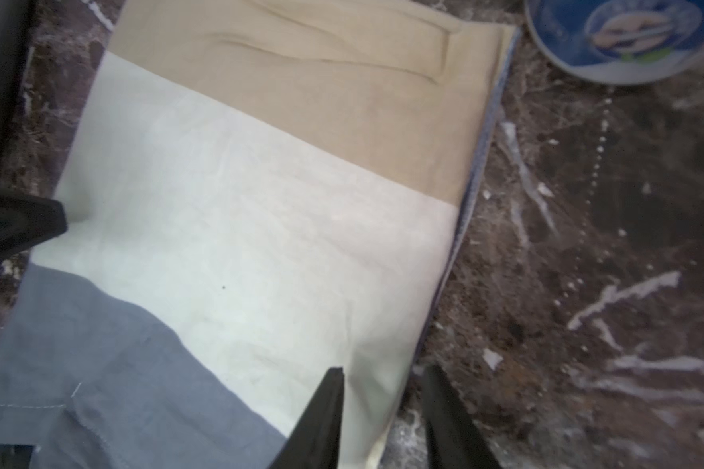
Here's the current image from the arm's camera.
Say how far the tool tip is from the cloth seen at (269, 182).
Answer:
8.8 cm.
